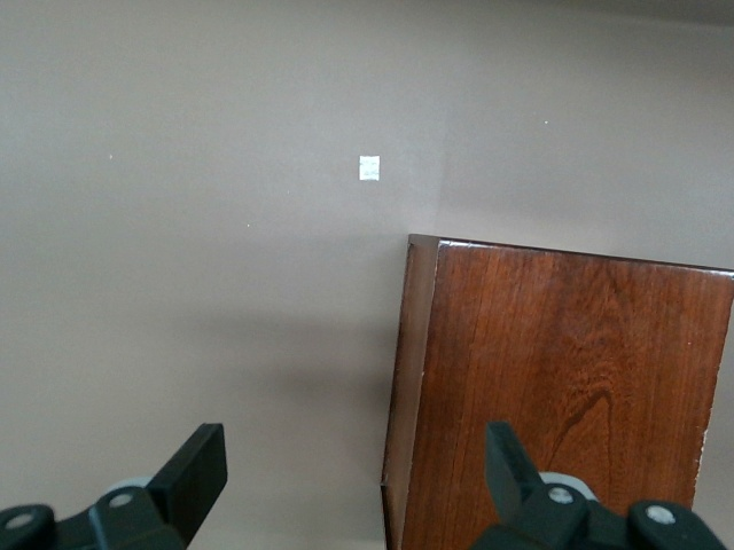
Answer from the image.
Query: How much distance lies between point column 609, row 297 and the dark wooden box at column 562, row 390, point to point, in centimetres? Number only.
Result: 8.7
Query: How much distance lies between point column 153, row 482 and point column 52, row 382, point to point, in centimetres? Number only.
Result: 57.5
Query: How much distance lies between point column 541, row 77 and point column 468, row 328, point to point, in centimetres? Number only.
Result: 37.2
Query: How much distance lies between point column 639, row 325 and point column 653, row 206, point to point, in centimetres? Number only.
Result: 28.1
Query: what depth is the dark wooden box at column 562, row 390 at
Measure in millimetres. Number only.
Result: 374
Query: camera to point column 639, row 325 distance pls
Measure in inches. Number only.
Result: 14.6
